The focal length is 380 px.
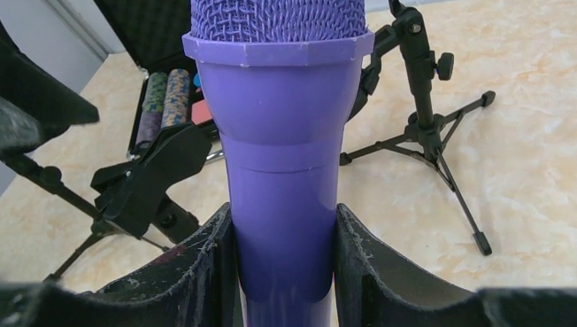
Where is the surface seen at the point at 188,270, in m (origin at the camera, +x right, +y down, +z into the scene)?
(-0.021, 0.023, 0.083)

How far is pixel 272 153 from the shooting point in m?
0.099

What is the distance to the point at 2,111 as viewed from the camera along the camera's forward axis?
0.679 ft

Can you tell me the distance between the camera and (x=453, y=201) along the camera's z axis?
388 mm

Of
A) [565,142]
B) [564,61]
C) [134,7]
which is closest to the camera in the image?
[565,142]

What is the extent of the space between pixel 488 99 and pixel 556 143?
0.084 metres

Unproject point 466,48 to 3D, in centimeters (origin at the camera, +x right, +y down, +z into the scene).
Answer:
(24.1, -15.5, 50.6)

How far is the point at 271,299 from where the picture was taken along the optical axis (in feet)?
0.395

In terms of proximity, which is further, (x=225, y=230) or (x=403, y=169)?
(x=403, y=169)

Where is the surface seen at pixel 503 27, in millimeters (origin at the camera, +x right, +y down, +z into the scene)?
(291, -184, 503)

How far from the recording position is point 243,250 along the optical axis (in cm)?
11.8

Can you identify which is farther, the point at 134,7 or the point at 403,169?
the point at 134,7

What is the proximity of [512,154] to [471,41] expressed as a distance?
19.6 centimetres

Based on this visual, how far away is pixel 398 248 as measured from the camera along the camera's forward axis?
382 millimetres

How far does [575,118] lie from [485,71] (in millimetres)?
119

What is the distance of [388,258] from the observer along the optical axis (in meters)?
0.091

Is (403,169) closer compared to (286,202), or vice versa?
(286,202)

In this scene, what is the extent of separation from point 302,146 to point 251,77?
0.023 m

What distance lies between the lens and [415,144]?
44.7cm

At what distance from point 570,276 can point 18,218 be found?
0.785 meters

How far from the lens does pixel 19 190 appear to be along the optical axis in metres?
0.718

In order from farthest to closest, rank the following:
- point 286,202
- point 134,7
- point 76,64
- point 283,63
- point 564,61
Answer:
1. point 76,64
2. point 134,7
3. point 564,61
4. point 286,202
5. point 283,63

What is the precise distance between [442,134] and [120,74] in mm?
702
